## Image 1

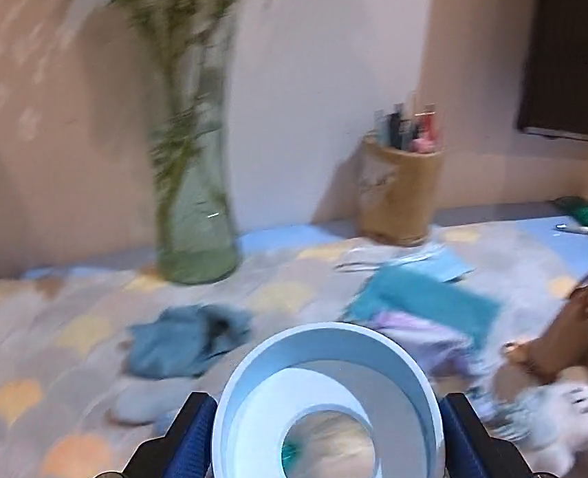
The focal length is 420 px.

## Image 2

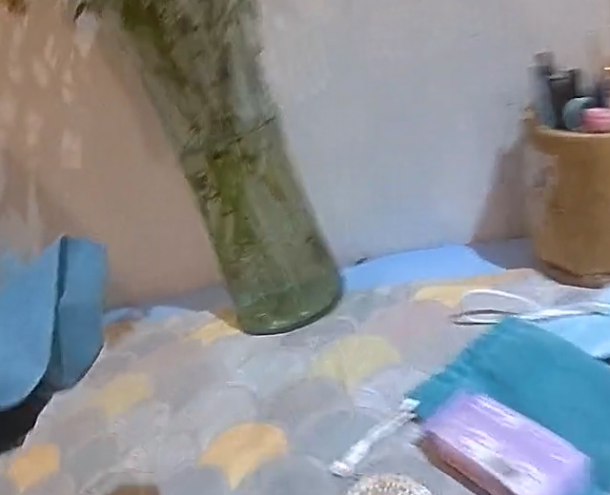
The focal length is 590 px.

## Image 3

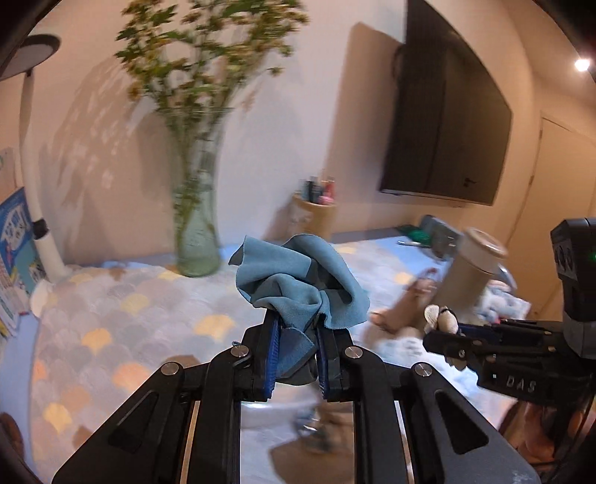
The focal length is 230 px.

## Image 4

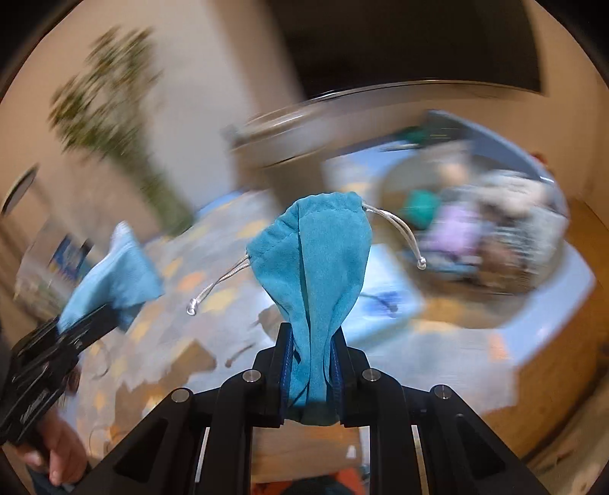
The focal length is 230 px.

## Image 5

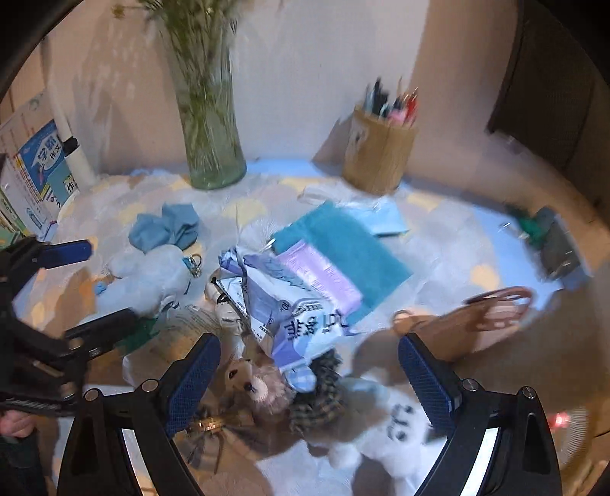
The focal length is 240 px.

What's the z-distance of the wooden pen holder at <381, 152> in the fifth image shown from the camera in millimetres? 262
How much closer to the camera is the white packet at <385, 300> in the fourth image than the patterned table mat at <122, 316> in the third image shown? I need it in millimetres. 70
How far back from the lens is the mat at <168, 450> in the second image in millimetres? 363
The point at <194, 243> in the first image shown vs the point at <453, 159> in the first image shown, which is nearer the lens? point at <194, 243> in the first image shown
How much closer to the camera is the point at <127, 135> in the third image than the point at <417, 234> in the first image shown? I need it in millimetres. 206
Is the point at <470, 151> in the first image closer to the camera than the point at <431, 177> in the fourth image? No.
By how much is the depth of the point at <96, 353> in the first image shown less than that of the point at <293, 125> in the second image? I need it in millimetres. 134
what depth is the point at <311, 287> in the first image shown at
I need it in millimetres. 408
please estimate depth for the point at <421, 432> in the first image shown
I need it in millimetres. 101
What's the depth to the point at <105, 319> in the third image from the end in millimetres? 247
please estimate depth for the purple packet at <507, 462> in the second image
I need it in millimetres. 247
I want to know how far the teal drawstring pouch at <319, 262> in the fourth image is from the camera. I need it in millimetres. 109
